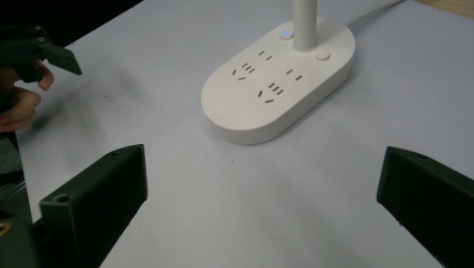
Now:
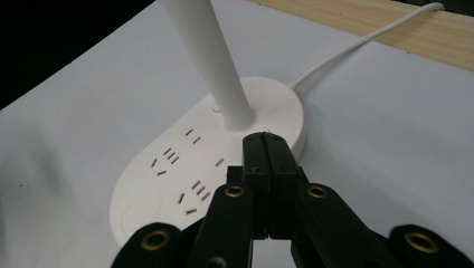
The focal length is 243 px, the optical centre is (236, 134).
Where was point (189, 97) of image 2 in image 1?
[251, 36]
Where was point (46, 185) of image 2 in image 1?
[129, 96]
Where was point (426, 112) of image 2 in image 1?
[449, 51]
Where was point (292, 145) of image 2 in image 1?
[347, 61]
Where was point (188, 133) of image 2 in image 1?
[261, 53]
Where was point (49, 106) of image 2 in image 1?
[119, 40]
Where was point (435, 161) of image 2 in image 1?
[451, 82]
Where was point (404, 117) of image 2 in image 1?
[430, 54]
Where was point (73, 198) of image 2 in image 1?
[155, 104]
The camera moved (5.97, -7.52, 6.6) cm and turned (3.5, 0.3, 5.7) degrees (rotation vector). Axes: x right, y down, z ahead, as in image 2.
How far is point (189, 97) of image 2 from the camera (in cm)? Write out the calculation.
Same point in image 1: (251, 36)
Lens distortion: small
Corrected for the turn = (251, 36) rotated by (-3.5, -0.3, -5.7) degrees = (241, 52)
Parallax in x = 241 - 189 = 52 px
Pixels from centre = 241 - 236 = 5 px
Depth = (focal length * move right - pixels from centre * move ahead) / parallax = (243 * 5.97 - 5 * 6.6) / 52 = (1450.71 - 33) / 52 = 1417.71 / 52 = 27.3 cm
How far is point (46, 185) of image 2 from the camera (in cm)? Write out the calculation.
Same point in image 1: (129, 96)
Lens distortion: small
Corrected for the turn = (129, 96) rotated by (-3.5, -0.3, -5.7) degrees = (126, 122)
Parallax in x = 126 - 46 = 80 px
Pixels from centre = 126 - 236 = -110 px
Depth = (focal length * move right - pixels from centre * move ahead) / parallax = (243 * 5.97 - (-110) * 6.6) / 80 = (1450.71 - (-726)) / 80 = 2176.71 / 80 = 27.2 cm
